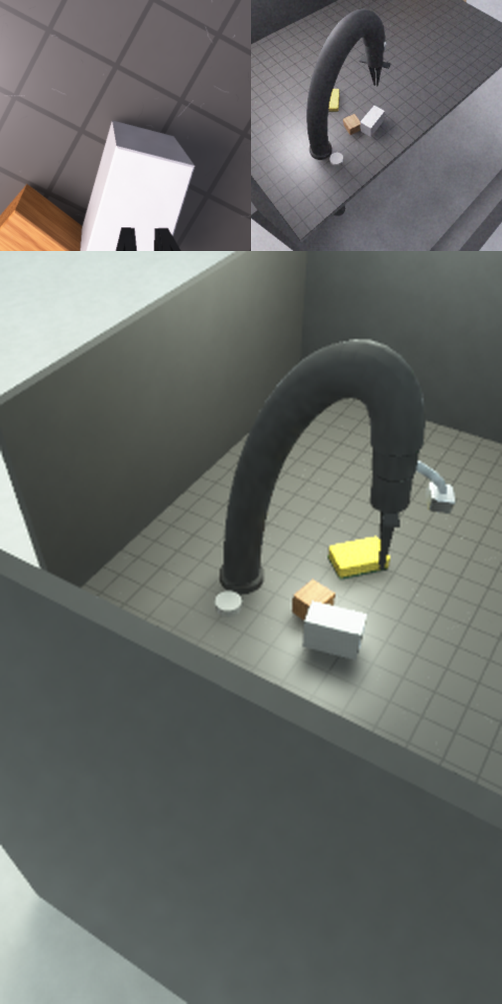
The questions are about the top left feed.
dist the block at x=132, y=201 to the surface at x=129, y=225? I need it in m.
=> 0.017 meters
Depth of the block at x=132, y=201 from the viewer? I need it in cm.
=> 25.7 centimeters
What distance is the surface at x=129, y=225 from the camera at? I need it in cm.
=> 26.1 centimeters
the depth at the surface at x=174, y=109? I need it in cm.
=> 31.9 centimeters
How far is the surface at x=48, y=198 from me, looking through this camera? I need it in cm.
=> 33.0 centimeters
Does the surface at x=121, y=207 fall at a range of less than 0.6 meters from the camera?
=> yep
